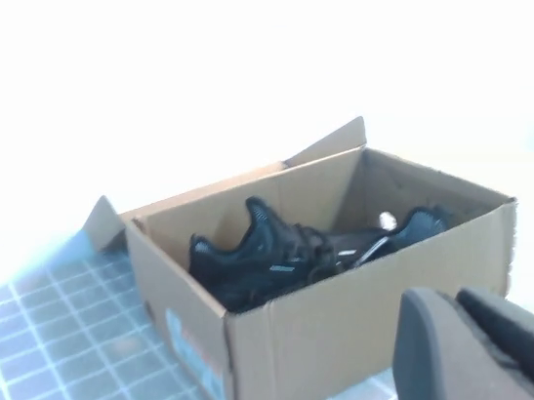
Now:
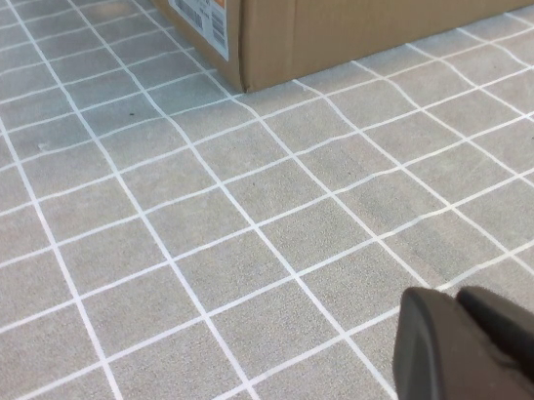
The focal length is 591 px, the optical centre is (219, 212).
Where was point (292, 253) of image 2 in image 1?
out of view
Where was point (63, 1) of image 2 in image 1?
[84, 337]
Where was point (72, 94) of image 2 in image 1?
out of view
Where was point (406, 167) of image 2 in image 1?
out of view
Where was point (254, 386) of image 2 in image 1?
out of view
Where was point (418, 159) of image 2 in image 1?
out of view
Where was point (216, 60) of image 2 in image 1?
out of view
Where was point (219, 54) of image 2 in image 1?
out of view
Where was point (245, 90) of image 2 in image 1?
out of view
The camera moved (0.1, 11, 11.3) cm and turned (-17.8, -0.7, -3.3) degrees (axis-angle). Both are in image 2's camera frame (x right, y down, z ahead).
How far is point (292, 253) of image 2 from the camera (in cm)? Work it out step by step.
Same point in image 1: out of view, so can't triangulate
Depth ~ 29.6 cm
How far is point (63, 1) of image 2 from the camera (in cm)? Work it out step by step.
Same point in image 1: (84, 337)
Lens distortion: small
Corrected for the turn = (84, 337) rotated by (17.8, 0.7, 3.3) degrees = (92, 144)
Shift in y = 144 - 1 = 143 px
Pixels from centre = 144 - 212 = -68 px
Depth = (focal length * move down - pixels from centre * move ahead) / shift = (591 * 11 - (-68) * 11.3) / 143 = (6501 - (-768.4)) / 143 = 7269.4 / 143 = 50.8 cm
